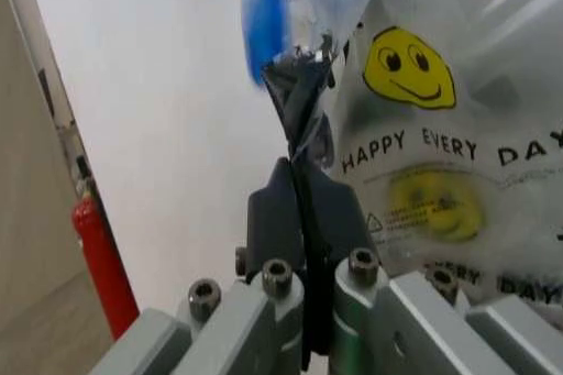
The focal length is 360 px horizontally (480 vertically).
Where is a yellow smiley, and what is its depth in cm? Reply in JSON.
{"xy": [405, 72], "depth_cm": 35.9}
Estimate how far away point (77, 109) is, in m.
0.850
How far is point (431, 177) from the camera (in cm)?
36.6
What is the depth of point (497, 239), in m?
0.323
